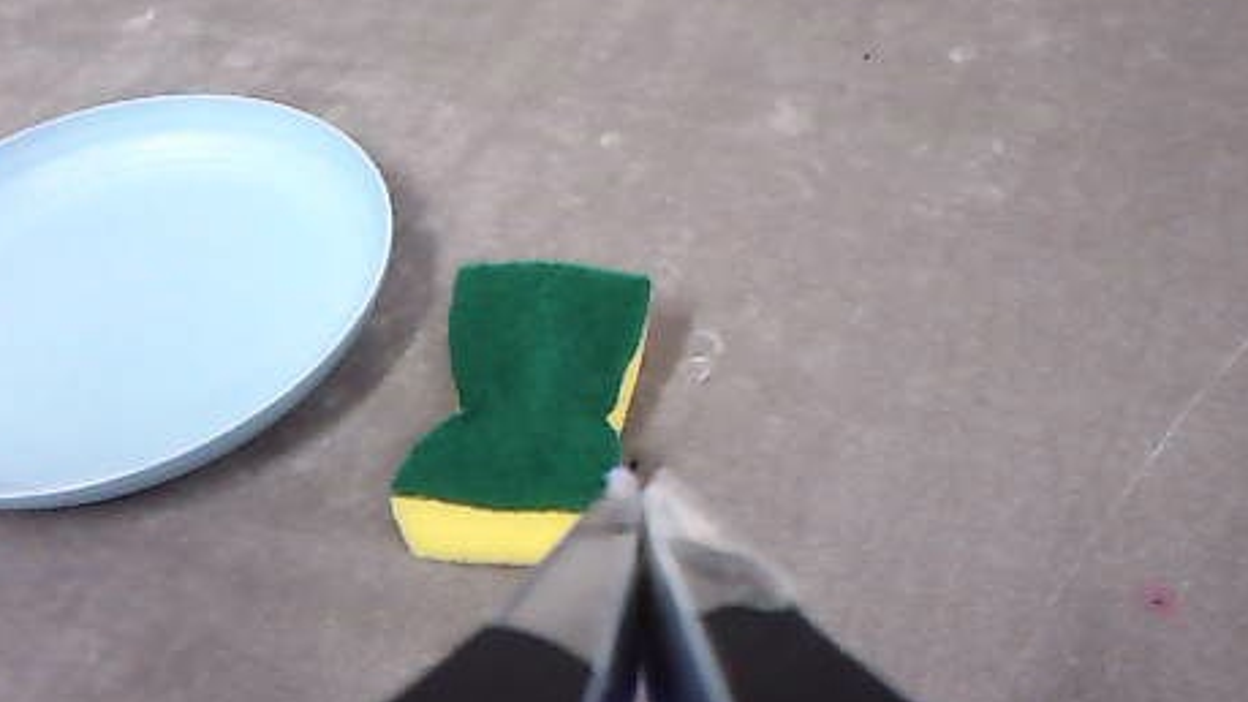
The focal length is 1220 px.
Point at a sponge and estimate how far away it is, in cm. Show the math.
Position in the image: (547, 336)
Opposite edges: (485, 562), (553, 263)
Apparent span = √((553 - 485)² + (562 - 263)²) = 307 px
Real span ≈ 10.1 cm
Distance = focal length · real span / apparent span = 1220 · 10.1 / 307 = 40.1 cm
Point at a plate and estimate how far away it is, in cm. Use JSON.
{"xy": [129, 281], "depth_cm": 45.6}
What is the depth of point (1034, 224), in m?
0.460
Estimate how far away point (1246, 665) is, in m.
0.336
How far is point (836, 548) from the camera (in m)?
0.369
